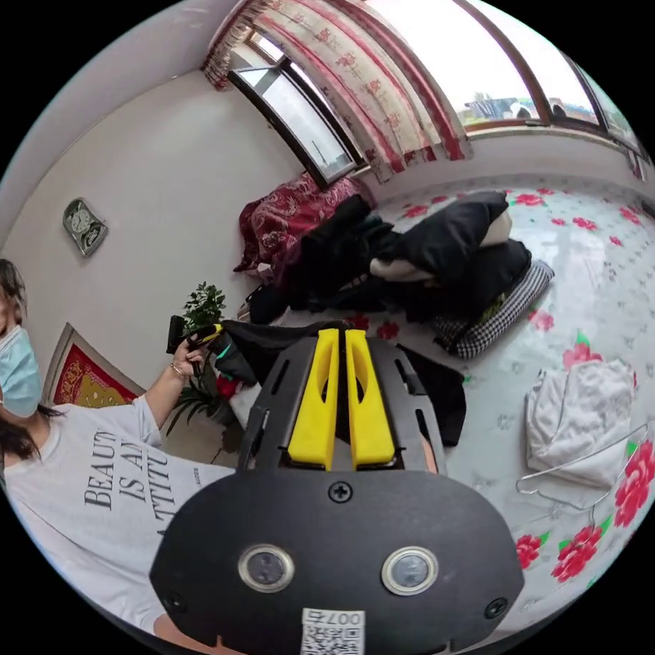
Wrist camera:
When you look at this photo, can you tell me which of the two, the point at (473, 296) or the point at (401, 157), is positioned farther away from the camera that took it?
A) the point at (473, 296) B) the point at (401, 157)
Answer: B) the point at (401, 157)
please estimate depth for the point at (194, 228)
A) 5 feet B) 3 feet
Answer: A) 5 feet
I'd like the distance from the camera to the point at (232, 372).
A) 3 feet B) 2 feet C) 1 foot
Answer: A) 3 feet
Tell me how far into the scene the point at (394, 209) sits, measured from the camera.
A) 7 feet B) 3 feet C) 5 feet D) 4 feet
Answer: C) 5 feet
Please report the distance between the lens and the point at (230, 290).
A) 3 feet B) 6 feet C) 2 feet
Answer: B) 6 feet
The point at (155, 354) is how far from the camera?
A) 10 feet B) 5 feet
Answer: B) 5 feet
